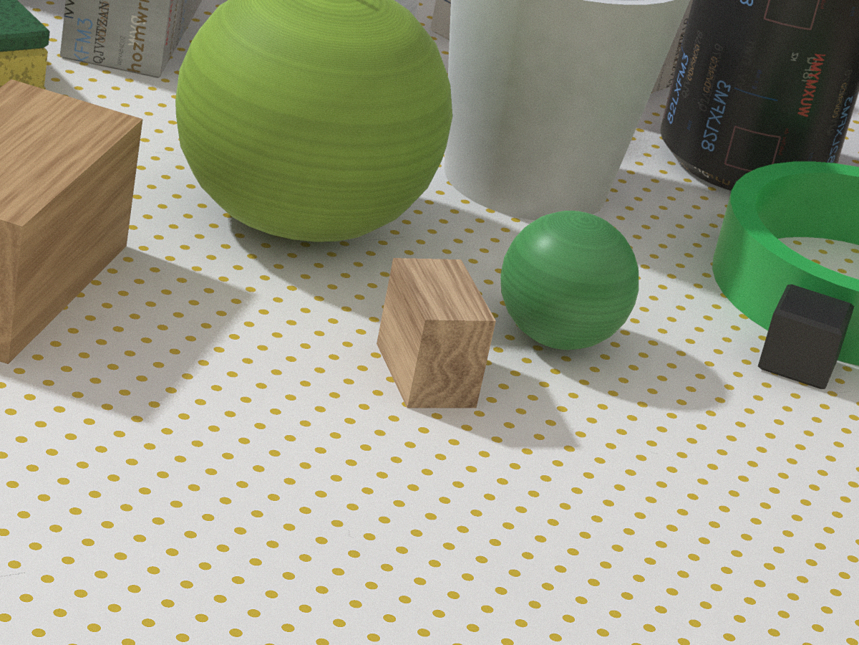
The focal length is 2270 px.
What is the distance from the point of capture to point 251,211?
25.91 inches

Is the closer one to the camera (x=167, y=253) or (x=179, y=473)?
(x=179, y=473)

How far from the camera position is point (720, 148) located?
2.495 ft

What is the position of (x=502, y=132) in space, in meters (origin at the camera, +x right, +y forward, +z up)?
(0.023, 0.709, 0.059)

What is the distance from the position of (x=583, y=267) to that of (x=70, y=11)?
22.5 cm

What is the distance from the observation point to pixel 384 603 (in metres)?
0.535

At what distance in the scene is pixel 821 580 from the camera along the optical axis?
1.894 ft

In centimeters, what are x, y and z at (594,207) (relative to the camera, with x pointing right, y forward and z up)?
(5.3, 73.4, 3.7)

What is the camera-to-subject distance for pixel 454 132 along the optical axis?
2.385 feet

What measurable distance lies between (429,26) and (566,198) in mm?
153

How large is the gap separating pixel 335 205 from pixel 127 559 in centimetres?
15.4

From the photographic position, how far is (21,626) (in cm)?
50.4

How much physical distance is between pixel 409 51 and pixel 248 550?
6.89 inches

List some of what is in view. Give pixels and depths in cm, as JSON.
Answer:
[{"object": "ball", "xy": [570, 280], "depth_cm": 63.1}]

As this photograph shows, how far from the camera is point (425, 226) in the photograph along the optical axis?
0.708 metres

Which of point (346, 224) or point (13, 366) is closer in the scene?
point (13, 366)

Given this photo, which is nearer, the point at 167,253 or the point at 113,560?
the point at 113,560

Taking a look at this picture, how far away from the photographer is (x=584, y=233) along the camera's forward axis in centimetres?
63.6
